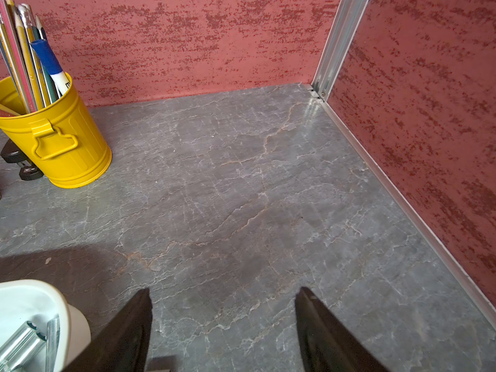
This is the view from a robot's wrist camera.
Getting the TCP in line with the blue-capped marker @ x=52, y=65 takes 19.7 centimeters left and 9.3 centimeters up.
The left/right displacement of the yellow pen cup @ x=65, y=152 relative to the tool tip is 19.1 centimeters left.
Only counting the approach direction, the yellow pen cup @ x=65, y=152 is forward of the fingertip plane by 17.8 centimeters.
